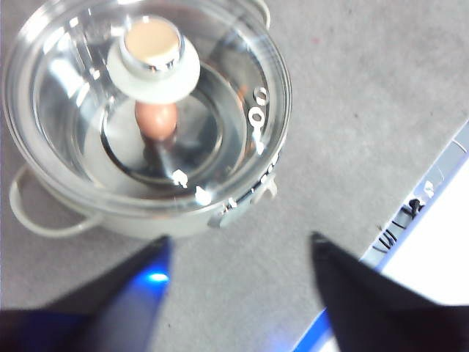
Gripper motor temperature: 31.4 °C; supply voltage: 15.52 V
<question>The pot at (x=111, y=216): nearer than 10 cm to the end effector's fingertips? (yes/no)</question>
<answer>No.</answer>
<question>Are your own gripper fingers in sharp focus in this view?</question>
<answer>No, they look dark and blurry.</answer>
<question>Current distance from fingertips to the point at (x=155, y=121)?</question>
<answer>22.9 cm.</answer>
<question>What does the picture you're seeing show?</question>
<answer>It shows a pot with a transparent lid on a grey surface, seen from above with dark gripper fingers at the bottom edge.</answer>
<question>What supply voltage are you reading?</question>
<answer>My supply voltage reads 15.52 V.</answer>
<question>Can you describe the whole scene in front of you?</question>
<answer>A pale pot with side handles and a clear lid sits on a grey surface, with a reddish-brown rounded shape visible beneath the lid's knob. To the right is part of a white object with a blue edge and a metallic strip. Two dark, blurry gripper fingers reach in from the bottom, one with a blue glow on it.</answer>
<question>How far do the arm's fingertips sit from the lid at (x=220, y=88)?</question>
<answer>29.6 cm.</answer>
